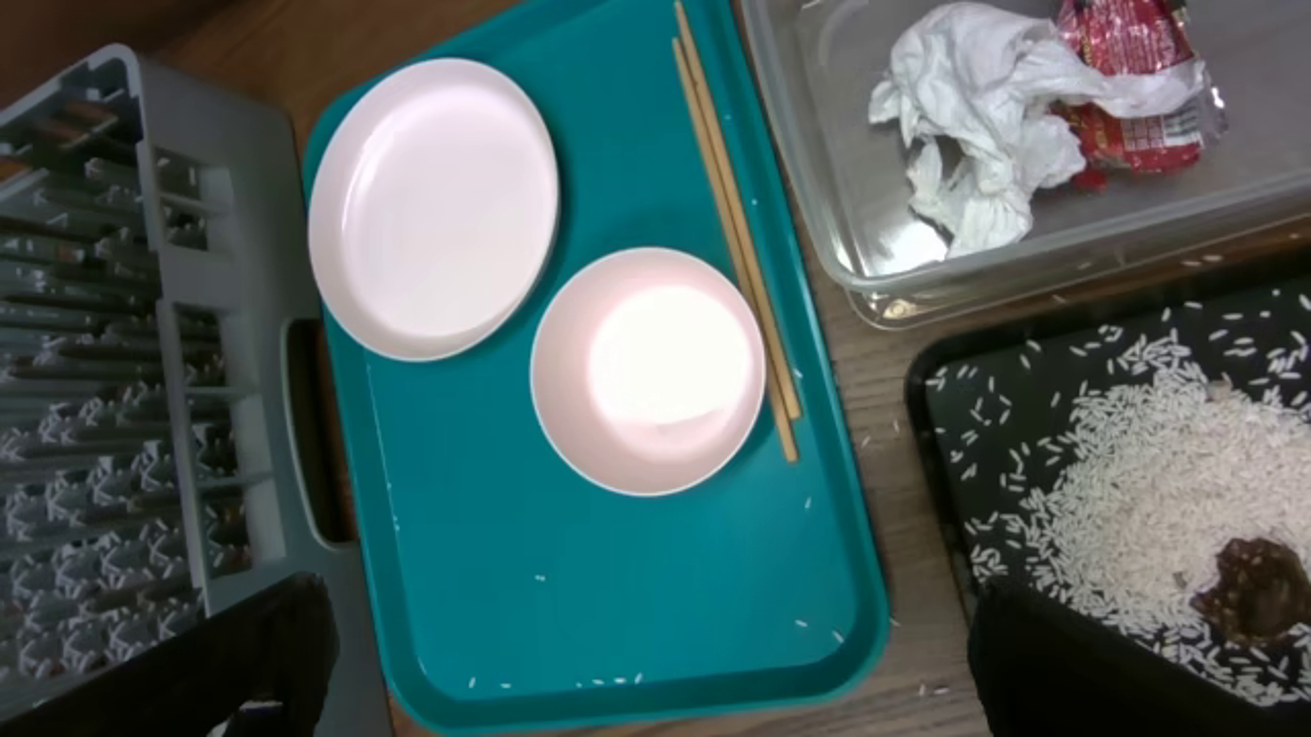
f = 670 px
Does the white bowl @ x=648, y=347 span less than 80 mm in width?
No.
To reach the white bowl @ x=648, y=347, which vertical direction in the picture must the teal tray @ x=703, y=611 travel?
up
